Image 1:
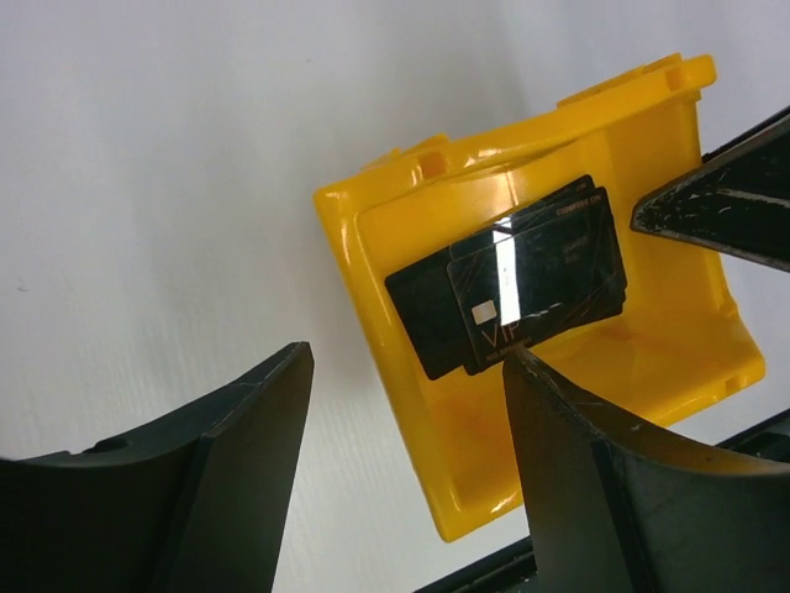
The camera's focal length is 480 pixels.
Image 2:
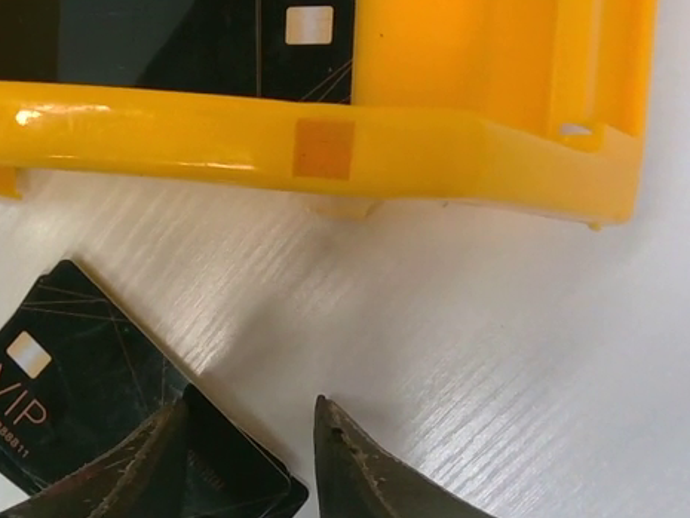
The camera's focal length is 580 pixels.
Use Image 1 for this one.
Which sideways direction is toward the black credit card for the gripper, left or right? Right
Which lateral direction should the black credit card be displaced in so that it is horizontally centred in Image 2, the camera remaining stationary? Right
